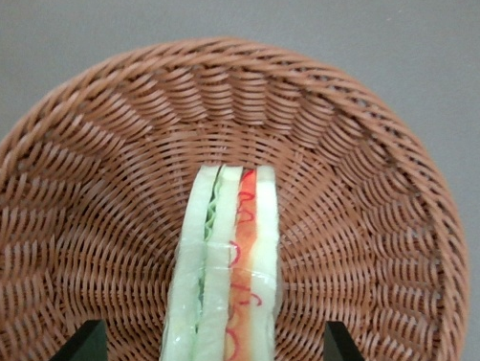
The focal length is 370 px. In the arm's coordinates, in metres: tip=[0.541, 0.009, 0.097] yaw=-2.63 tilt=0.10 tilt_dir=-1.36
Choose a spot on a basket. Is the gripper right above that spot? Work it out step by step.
Basket: pixel (76, 207)
Spot straight below the gripper: (218, 326)
Offset right in the picture ≈ -0.097 m
Offset up in the picture ≈ 0.048 m
Picture right, in the arm's axes = (cos(yaw), sin(yaw)) = (cos(-2.63), sin(-2.63)) = (-0.872, -0.490)
Picture up, in the arm's axes = (-sin(yaw), cos(yaw)) = (0.490, -0.872)
Move = offset right × picture right + offset up × picture up = -0.097 × (-0.872, -0.490) + 0.048 × (0.490, -0.872) = (0.108, 0.006) m
Target = tip + move = (0.541, 0.009) + (0.108, 0.006) = (0.649, 0.015) m
Distance to move = √(0.108² + 0.006²) = 0.108 m
Lined up (within 0.02 m)? 0.108 ≥ 0.02, so no
